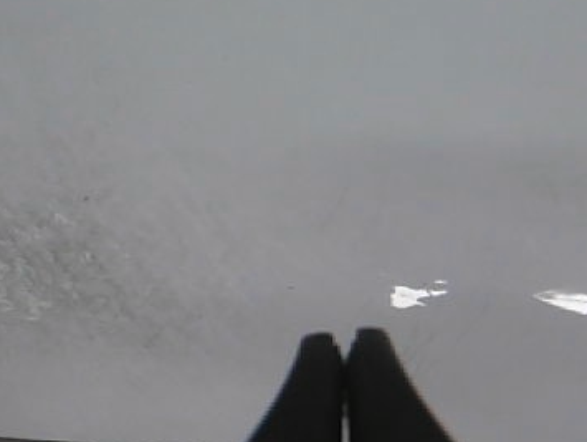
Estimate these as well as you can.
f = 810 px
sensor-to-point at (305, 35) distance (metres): 0.333
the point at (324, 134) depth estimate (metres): 0.332
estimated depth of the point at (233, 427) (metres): 0.341
